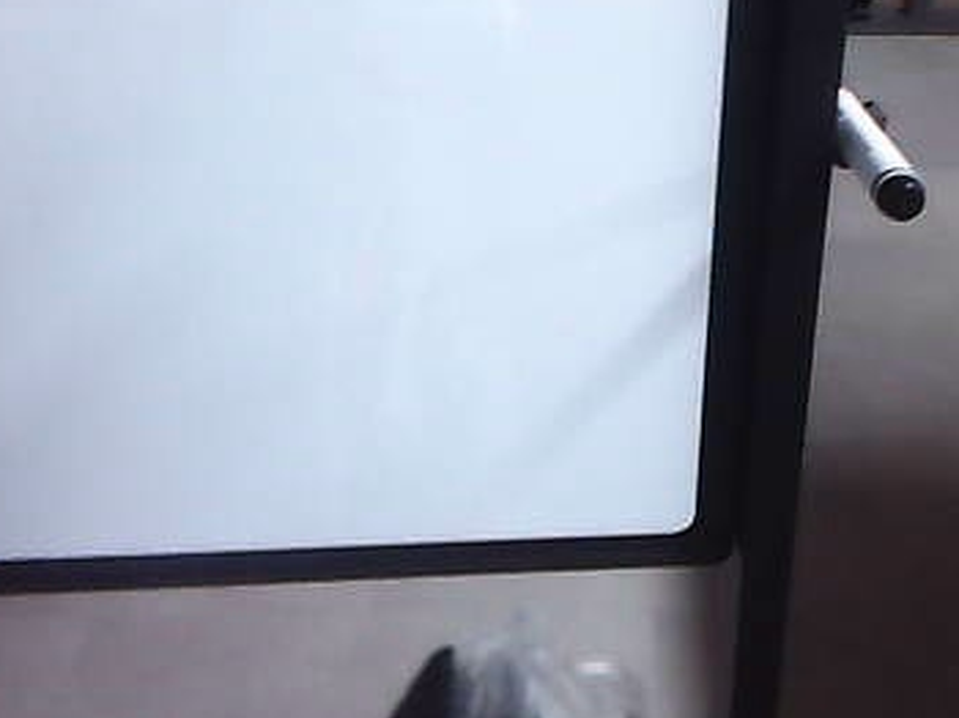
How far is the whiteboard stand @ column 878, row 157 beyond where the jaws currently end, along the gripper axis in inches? 10.9
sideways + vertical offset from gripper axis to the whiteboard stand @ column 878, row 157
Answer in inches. right 3.7 / down 4.6
